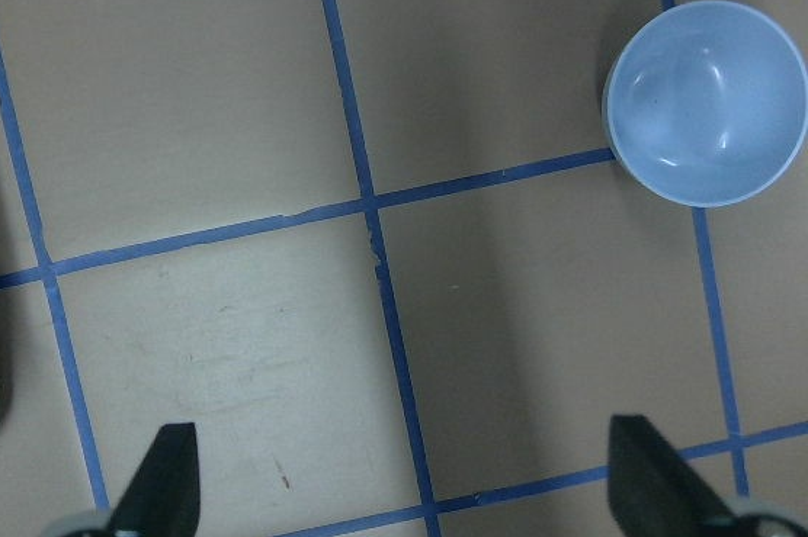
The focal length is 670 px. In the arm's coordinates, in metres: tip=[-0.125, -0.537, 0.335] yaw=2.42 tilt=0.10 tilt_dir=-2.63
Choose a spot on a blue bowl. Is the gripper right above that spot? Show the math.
Blue bowl: pixel (707, 89)
Spot straight below the gripper: (353, 261)
Error right in the picture ≈ 0.256 m
Error up in the picture ≈ 0.120 m
Picture right, in the arm's axes = (cos(yaw), sin(yaw)) = (cos(2.42), sin(2.42)) = (-0.751, 0.661)
Picture up, in the arm's axes = (-sin(yaw), cos(yaw)) = (-0.661, -0.751)
Move = error right × picture right + error up × picture up = 0.256 × (-0.751, 0.661) + 0.120 × (-0.661, -0.751) = (-0.272, 0.079) m
New position = tip + move = (-0.125, -0.537) + (-0.272, 0.079) = (-0.397, -0.458) m
Length of the move = √((-0.272)² + 0.079²) = 0.283 m
Lined up (within 0.02 m)? 0.283 ≥ 0.02, so no
